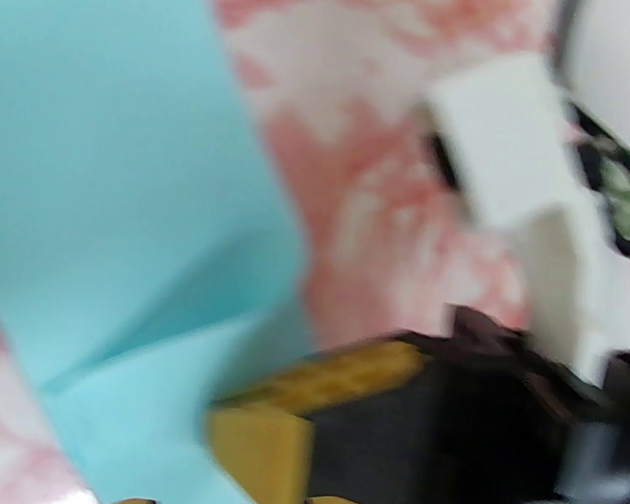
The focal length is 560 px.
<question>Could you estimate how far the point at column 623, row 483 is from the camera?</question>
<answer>Approximately 0.130 meters.</answer>
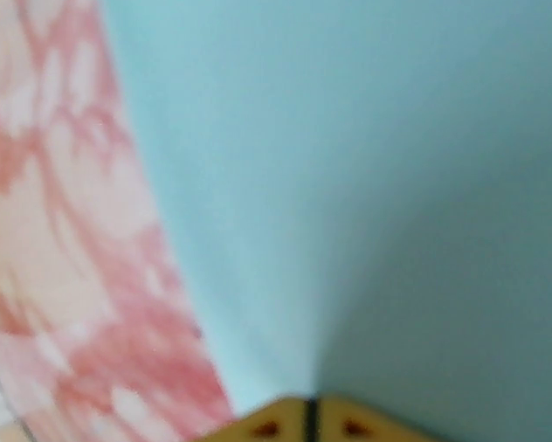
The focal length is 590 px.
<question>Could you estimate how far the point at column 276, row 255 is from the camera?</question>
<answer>Approximately 0.091 meters.</answer>
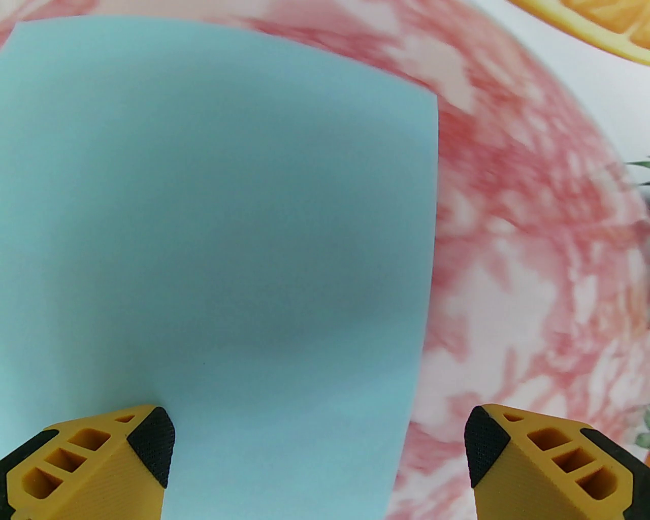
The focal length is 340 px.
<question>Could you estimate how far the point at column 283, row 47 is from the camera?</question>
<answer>Approximately 0.111 meters.</answer>
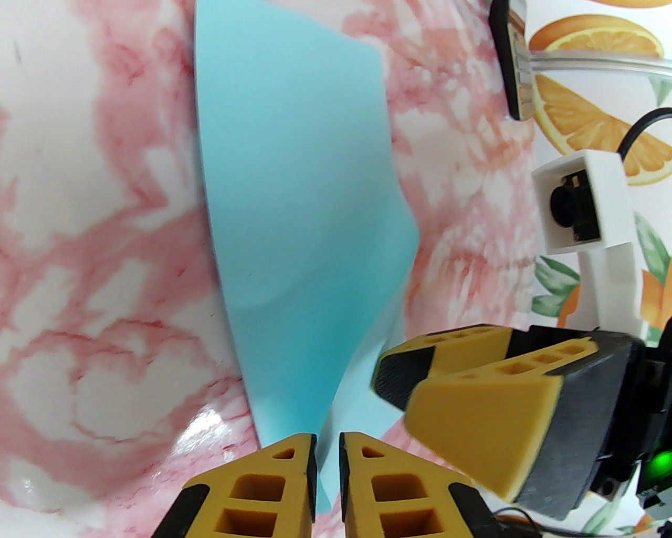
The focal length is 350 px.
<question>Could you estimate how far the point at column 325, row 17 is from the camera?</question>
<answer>Approximately 0.115 meters.</answer>
